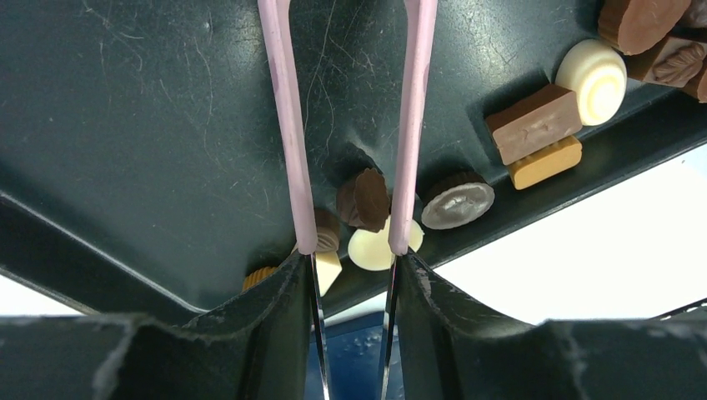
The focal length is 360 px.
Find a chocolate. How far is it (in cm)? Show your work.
Location: (541, 120)
Endpoints: (494, 140), (577, 101)
Size in the image = √((577 - 494)² + (140 - 101)²) = 92 px
Actual size ≈ 3.6 cm
Distance = focal length × actual size / size in the image = 360 × 3.6 / 92 = 14.1 cm
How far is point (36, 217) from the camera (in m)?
0.17
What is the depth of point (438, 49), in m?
0.14
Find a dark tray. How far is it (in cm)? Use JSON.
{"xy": [146, 202], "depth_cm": 17.5}
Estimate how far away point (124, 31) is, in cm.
12.9
